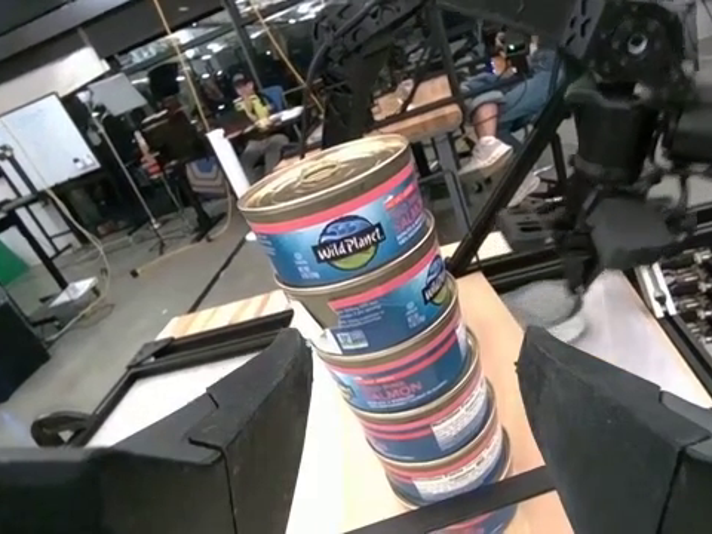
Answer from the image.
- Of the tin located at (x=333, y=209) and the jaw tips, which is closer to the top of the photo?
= the tin located at (x=333, y=209)
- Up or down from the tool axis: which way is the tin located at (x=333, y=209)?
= up
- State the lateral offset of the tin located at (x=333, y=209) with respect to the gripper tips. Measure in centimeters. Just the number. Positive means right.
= -2.1
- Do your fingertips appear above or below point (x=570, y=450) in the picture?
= above
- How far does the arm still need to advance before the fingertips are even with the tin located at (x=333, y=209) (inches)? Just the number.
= 2.0
